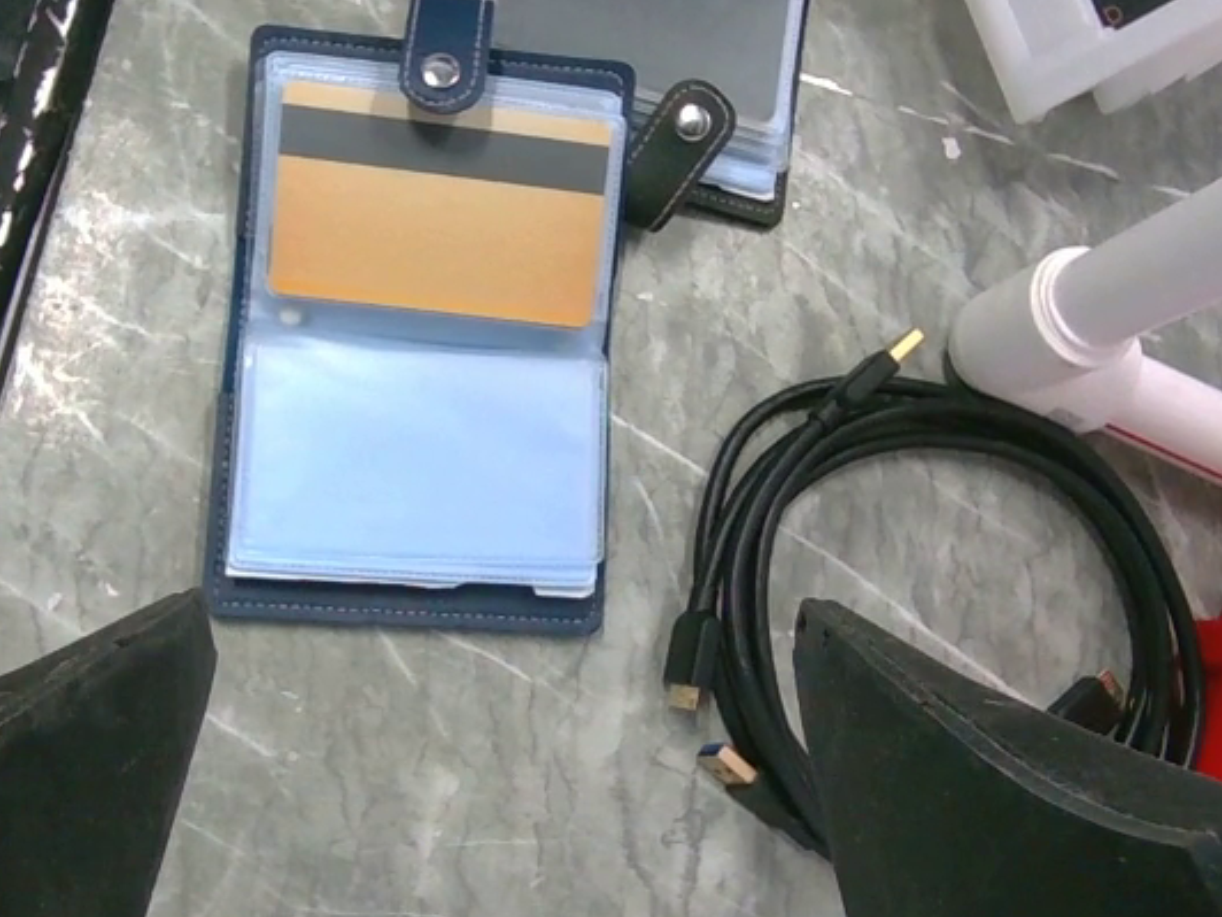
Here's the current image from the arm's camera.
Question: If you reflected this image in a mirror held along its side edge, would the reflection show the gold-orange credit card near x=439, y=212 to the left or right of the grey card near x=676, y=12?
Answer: right

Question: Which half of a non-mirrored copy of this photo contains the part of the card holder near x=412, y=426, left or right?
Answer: left

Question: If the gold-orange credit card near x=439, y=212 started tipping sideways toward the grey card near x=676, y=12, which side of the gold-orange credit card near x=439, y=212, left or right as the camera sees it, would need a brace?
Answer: right

